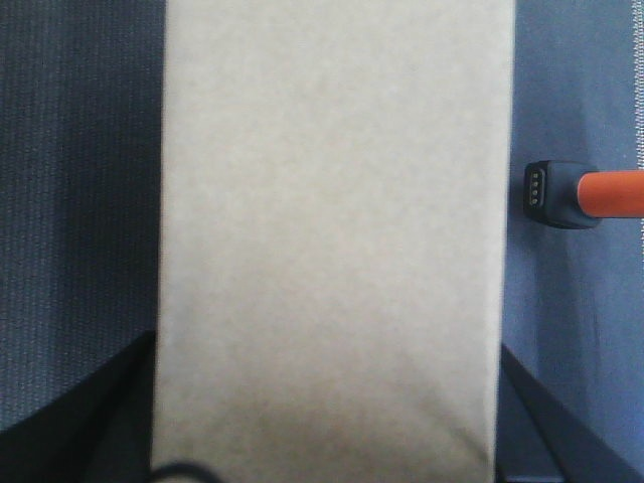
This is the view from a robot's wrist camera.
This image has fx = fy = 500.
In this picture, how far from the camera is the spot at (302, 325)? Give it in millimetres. ~74 mm
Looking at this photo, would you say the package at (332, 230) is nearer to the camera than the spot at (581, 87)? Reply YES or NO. YES
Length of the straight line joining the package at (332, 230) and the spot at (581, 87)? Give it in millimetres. ~496 mm
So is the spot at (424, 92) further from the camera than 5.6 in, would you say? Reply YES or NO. NO
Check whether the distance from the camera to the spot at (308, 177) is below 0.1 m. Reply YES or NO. YES
